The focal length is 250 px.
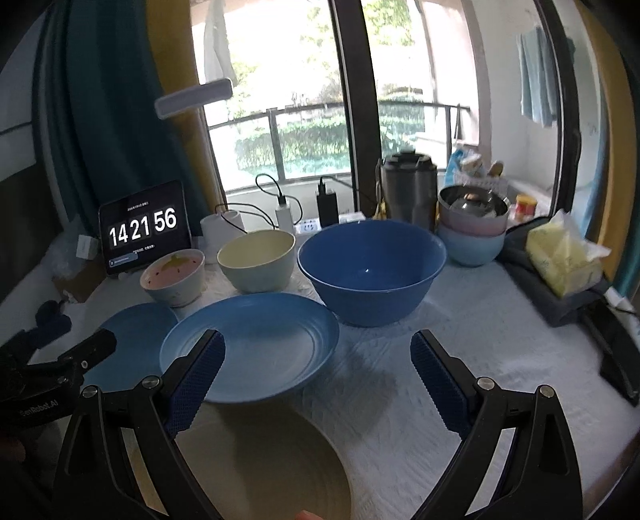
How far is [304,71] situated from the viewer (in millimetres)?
1490

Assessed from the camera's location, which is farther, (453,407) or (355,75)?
(355,75)

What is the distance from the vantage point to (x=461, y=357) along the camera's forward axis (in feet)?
0.699

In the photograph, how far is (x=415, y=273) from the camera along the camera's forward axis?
0.987 feet

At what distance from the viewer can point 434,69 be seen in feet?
4.769

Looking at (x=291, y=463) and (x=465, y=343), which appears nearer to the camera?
(x=291, y=463)

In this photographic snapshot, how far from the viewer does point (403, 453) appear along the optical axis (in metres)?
0.146

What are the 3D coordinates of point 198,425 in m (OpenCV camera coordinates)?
(-0.113, 0.157, 0.177)

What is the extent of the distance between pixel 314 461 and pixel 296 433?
0.031m

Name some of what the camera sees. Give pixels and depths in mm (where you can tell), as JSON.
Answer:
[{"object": "cream bowl", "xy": [256, 256], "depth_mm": 404}, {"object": "large blue bowl", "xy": [369, 268], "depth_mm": 343}, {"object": "pink bowl", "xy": [173, 275], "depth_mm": 394}, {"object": "tissue pack", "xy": [564, 251]}, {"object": "steel jug", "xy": [407, 192], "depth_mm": 320}, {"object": "cream plate", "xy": [272, 459], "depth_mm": 151}]

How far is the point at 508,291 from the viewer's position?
0.272 m

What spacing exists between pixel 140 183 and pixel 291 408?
0.598 metres

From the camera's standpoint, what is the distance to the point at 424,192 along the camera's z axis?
1.033 feet

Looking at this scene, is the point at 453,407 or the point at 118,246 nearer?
the point at 453,407

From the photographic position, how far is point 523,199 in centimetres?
39.7

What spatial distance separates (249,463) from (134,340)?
0.844ft

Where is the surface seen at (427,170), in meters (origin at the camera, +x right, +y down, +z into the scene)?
(0.152, -0.126, 0.299)

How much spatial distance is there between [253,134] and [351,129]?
1550mm
